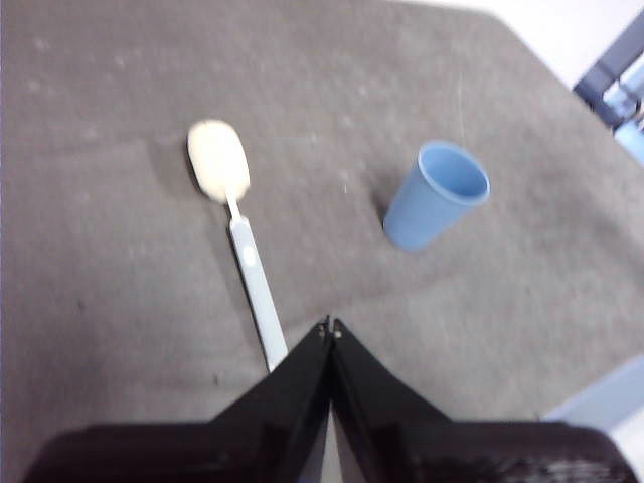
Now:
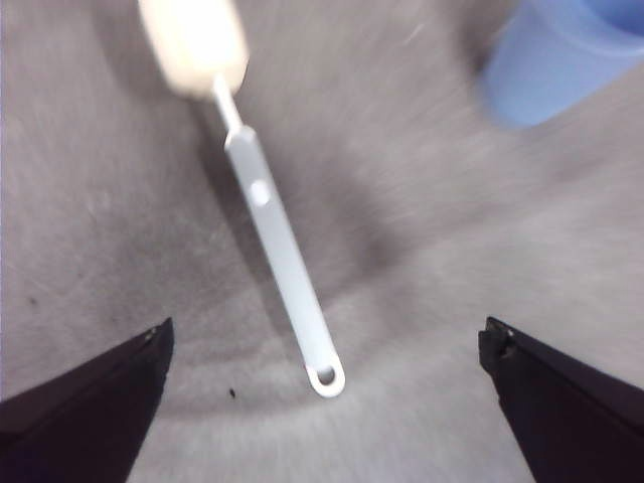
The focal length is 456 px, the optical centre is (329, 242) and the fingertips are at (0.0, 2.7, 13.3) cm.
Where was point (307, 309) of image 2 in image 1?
[273, 327]
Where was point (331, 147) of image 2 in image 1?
[292, 242]
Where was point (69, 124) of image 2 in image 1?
[124, 202]
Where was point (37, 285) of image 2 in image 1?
[85, 295]
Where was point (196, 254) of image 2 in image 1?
[200, 291]
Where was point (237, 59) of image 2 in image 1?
[245, 181]
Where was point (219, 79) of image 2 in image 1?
[230, 192]
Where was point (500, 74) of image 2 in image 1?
[394, 215]
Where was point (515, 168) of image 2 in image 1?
[403, 269]
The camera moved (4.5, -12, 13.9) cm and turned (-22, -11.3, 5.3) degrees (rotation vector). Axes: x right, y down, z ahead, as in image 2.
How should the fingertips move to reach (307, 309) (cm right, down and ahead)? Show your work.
Match in image 1: (273, 327)
Lens distortion: small
Without the rotation = (273, 327) rotated by (22, 11.3, -5.3) degrees = (364, 150)
Shift in y = 150 - 309 = -159 px
Pixels from centre = 150 - 242 = -92 px
Depth = (focal length * move down - pixels from centre * move ahead) / shift = (456 * (-12) - (-92) * 13.9) / (-159) = (-5472 - (-1278.8)) / (-159) = -4193.2 / (-159) = 26.4 cm
Right of the camera = (x - centre x) * depth / focal length = (307 - 329) * 26.4 / 456 = -1.3 cm
Down from the camera = (y - centre y) * depth / focal length = (309 - 242) * 26.4 / 456 = 3.9 cm
From the fingertips = (right, down, depth) - fingertips = (-1.3, 3.9, 26.4) - (0.0, 2.7, 13.3) = (-1.3, 1.2, 13.1) cm
Would the fingertips close on that exact spot? no
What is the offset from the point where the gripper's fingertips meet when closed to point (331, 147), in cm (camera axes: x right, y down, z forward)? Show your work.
Match in image 1: (292, 242)
Lens distortion: small
Without the rotation = (292, 242) rotated by (22, 11.3, -5.3) degrees = (375, 57)
Shift in y = 57 - 147 = -90 px
Pixels from centre = 57 - 242 = -185 px
Depth = (focal length * move down - pixels from centre * move ahead) / shift = (456 * (-12) - (-185) * 13.9) / (-90) = (-5472 - (-2571.5)) / (-90) = -2900.5 / (-90) = 32.2 cm
Right of the camera = (x - centre x) * depth / focal length = (331 - 329) * 32.2 / 456 = 0.1 cm
Down from the camera = (y - centre y) * depth / focal length = (147 - 242) * 32.2 / 456 = -6.7 cm
From the fingertips = (right, down, depth) - fingertips = (0.1, -6.7, 32.2) - (0.0, 2.7, 13.3) = (0.1, -9.4, 18.9) cm
Would the fingertips close on that exact spot? no
